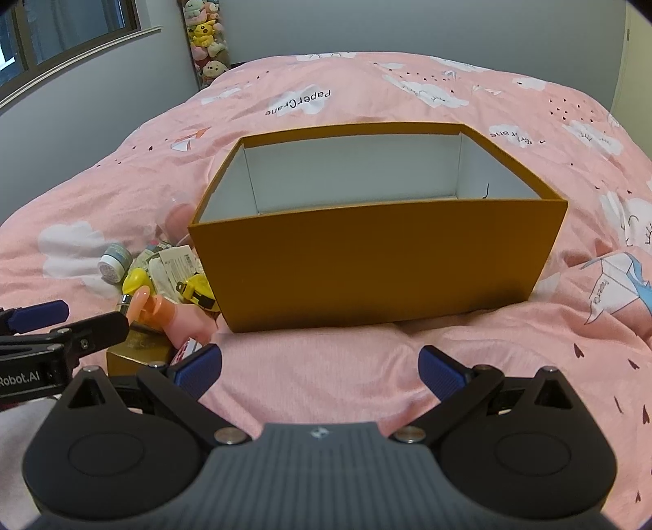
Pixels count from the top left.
**Question:** How far does the camera sit from the point at 514,63? Reply in plain English.
**Answer:** 55.1 inches from the camera.

**Question:** depth of the point at 263,180
Reply in plain English.
**Answer:** Around 15.3 inches.

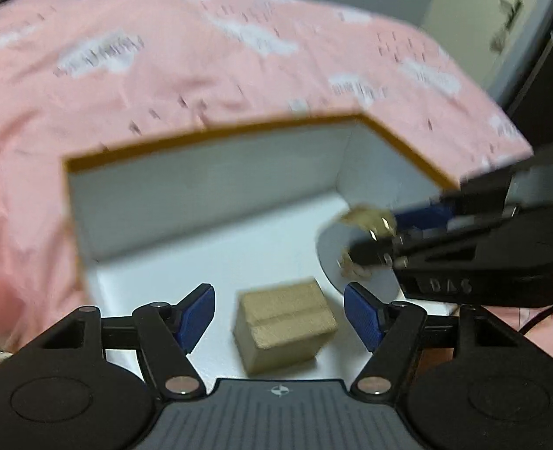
**Question:** How far does the camera sit from the point at 433,158? Reply in plain English.
**Answer:** 15.6 inches from the camera.

**Question:** depth of the point at 246,37
Reply in plain English.
**Answer:** Around 25.6 inches.

